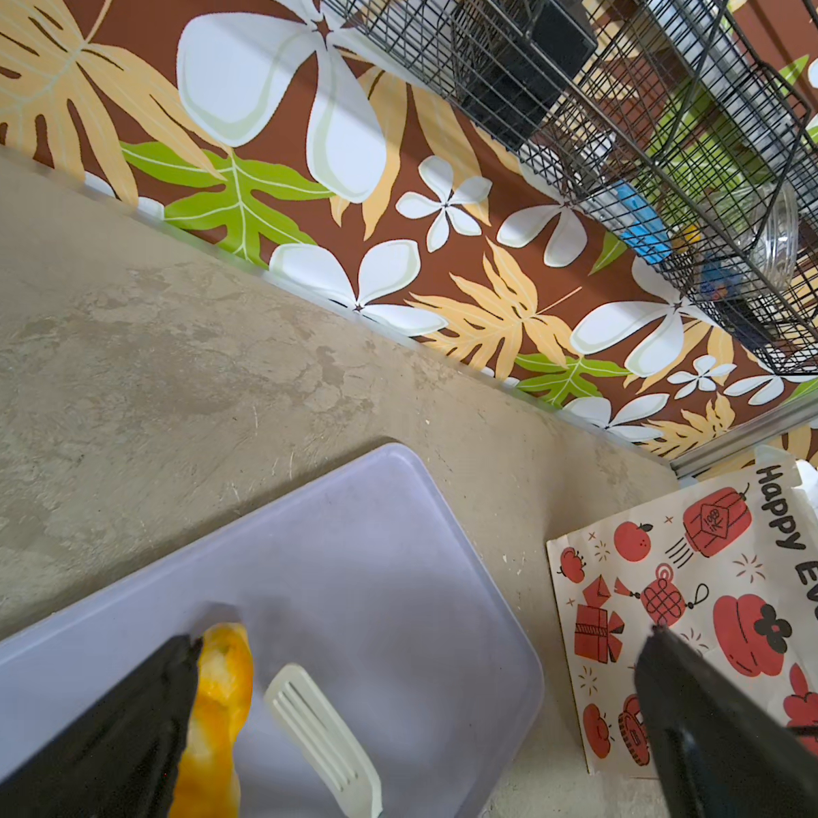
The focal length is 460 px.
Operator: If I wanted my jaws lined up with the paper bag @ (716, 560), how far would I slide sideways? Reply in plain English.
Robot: The left/right displacement of the paper bag @ (716, 560) relative to the tool tip is 24.2 centimetres to the right.
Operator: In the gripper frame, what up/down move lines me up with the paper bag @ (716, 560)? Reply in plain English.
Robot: The up/down offset of the paper bag @ (716, 560) from the tool axis, in the gripper frame, is 19.7 centimetres down.
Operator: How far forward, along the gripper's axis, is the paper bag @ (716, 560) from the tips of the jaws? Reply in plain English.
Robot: Ignoring sideways offset, the paper bag @ (716, 560) is ahead of the fingertips along the gripper's pointing direction by 22.5 centimetres.
